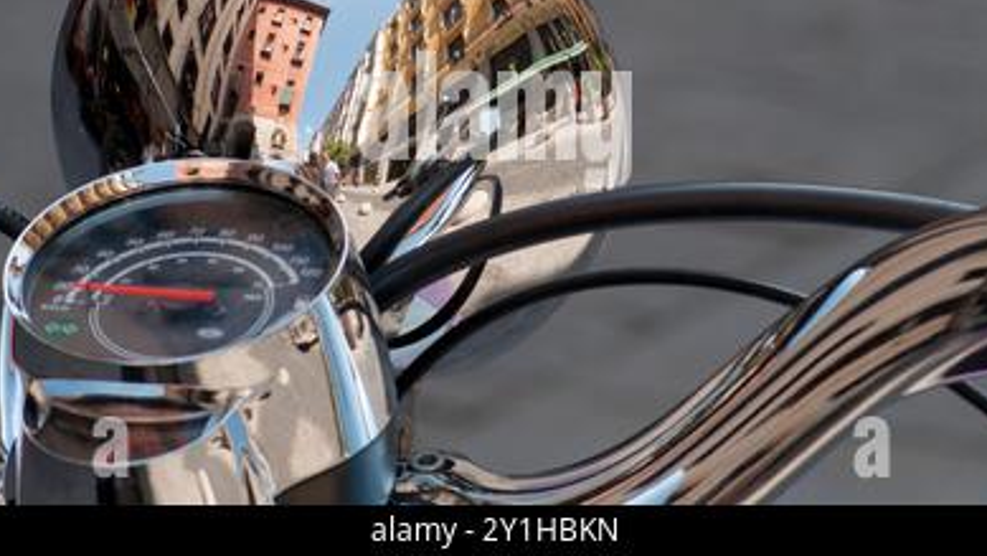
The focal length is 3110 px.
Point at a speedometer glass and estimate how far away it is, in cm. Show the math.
Pixel: (176, 275)
Edges: (24, 303), (333, 244)
Span in the image = √((333 - 24)² + (303 - 244)²) = 315 px
Actual span ≈ 7.7 cm
Depth = focal length × actual span / span in the image = 3110 × 7.7 / 315 = 76.0 cm
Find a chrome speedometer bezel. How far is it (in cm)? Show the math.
Pixel: (171, 181)
Edges: (8, 257), (338, 209)
Span in the image = √((338 - 8)² + (257 - 209)²) = 333 px
Actual span ≈ 8.4 cm
Depth = focal length × actual span / span in the image = 3110 × 8.4 / 333 = 78.5 cm
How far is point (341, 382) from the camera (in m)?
0.744
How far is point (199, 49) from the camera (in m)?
0.970
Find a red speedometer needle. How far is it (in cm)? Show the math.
Pixel: (150, 290)
Edges: (72, 285), (216, 298)
Span in the image = √((216 - 72)² + (298 - 285)²) = 145 px
Actual span ≈ 3.5 cm
Depth = focal length × actual span / span in the image = 3110 × 3.5 / 145 = 75.1 cm
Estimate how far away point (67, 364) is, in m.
0.715
